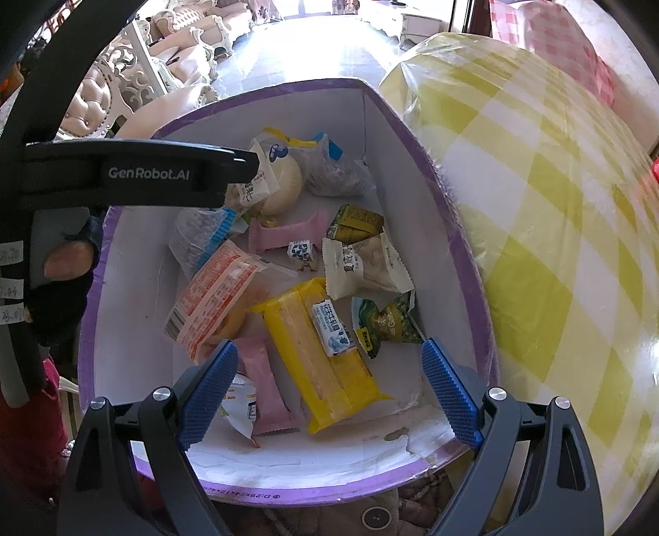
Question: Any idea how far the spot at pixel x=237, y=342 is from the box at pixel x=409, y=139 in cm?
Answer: 21.5

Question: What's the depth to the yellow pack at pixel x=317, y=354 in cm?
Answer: 17.5

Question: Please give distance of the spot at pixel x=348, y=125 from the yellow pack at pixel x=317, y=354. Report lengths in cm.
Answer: 24.7

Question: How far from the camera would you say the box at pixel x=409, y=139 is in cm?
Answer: 16.1

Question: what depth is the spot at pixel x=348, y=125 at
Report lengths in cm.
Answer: 25.9

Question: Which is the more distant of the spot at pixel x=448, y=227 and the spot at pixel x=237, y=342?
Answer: spot at pixel x=237, y=342

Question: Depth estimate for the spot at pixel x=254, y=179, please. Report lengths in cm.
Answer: 22.9

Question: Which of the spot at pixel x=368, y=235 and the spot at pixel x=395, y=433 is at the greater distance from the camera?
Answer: spot at pixel x=368, y=235

